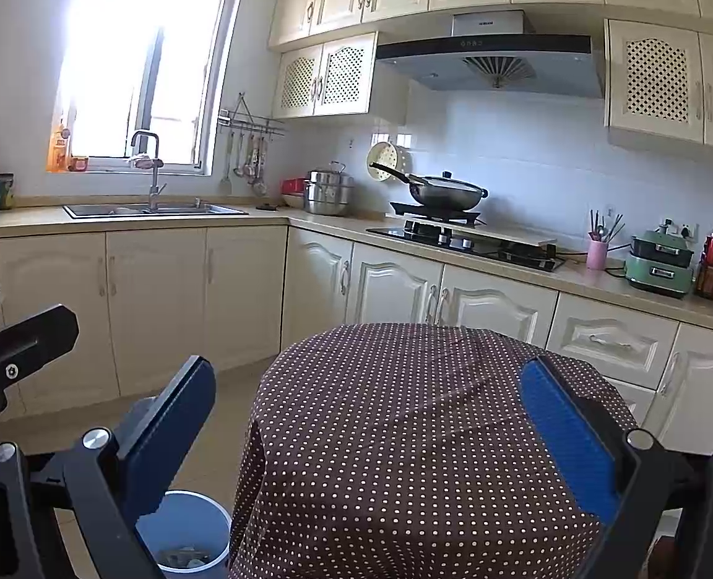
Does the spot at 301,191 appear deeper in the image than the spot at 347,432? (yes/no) Yes.
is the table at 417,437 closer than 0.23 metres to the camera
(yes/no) No.
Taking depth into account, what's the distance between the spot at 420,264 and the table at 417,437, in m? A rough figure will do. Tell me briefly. Around 1.0 metres, point to point.
